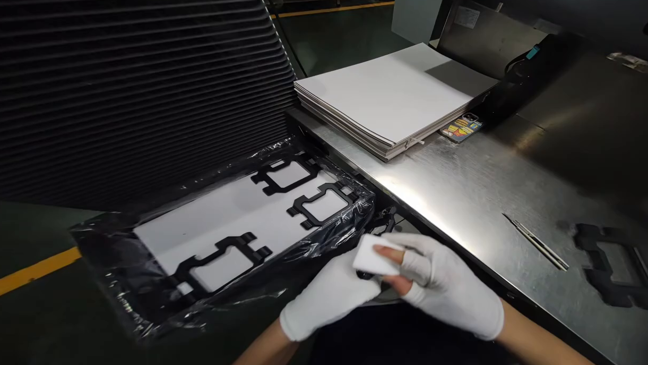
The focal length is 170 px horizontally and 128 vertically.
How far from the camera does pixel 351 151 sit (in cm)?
42.7

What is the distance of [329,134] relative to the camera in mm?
457

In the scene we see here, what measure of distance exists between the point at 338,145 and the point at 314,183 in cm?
21.7

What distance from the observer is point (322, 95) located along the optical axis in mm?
424

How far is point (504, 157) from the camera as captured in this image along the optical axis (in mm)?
332

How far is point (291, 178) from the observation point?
640 mm

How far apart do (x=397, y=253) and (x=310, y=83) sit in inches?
19.63

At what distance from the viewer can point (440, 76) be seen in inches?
24.28

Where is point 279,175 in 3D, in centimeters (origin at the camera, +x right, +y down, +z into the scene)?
(-13.0, -3.1, 65.7)

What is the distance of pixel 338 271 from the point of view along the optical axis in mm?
239

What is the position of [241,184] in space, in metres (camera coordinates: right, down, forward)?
(-0.236, 0.007, 0.679)

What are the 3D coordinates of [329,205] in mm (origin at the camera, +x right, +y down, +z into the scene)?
(19, 94, 559)

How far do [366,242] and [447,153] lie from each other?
1.165 feet

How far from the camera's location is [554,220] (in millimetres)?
230

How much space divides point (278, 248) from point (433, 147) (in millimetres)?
546

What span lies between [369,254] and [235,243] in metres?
0.461

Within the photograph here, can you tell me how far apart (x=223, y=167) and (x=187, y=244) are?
276 mm

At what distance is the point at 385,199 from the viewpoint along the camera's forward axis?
0.489m
